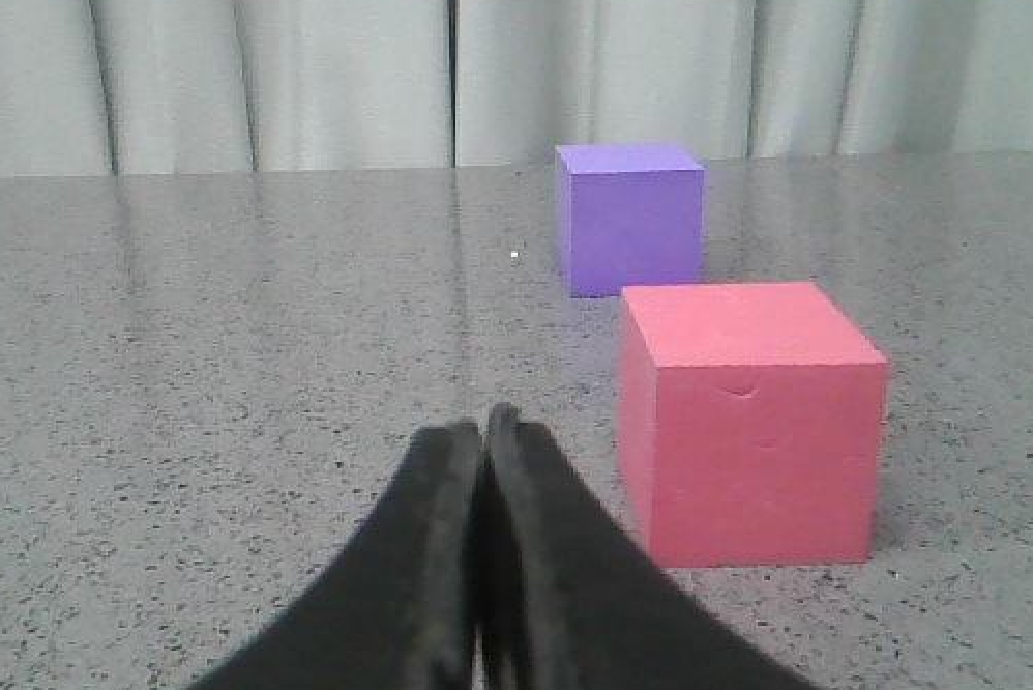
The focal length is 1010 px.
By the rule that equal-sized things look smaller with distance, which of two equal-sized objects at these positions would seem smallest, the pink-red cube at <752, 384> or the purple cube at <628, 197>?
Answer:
the purple cube
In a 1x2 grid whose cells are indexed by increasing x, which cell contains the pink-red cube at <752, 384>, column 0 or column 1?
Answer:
column 1
